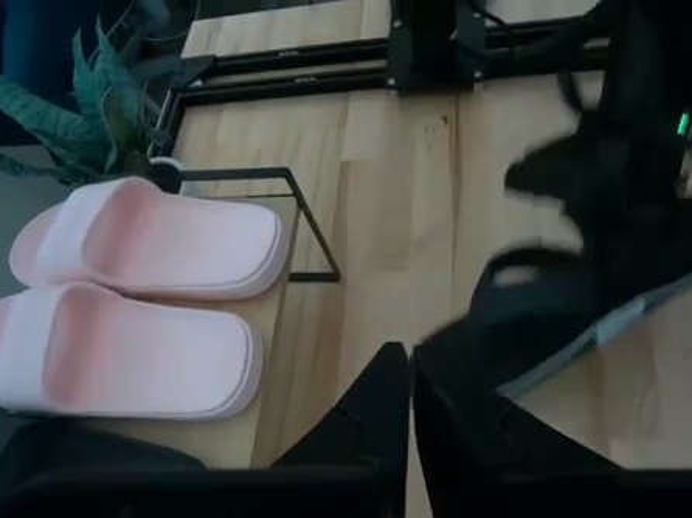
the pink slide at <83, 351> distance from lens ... 14.7 in
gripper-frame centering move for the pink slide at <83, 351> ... Left by 8.7 in, down by 4.7 in
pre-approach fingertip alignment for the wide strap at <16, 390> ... Left by 10.0 in, down by 5.2 in
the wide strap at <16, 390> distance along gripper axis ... 8.0 in
